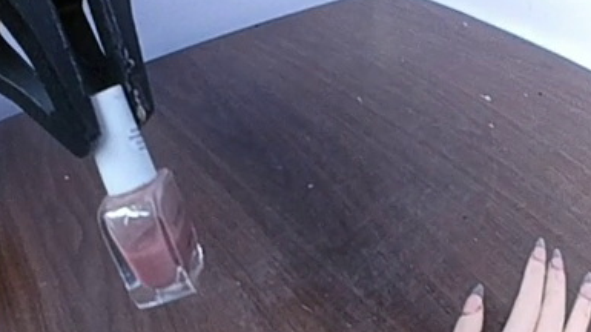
- Which has the bigger maximum extent, the white cap located at (126, 169) or the small pinkish bottle? Tell me briefly.
- The bigger one is the small pinkish bottle.
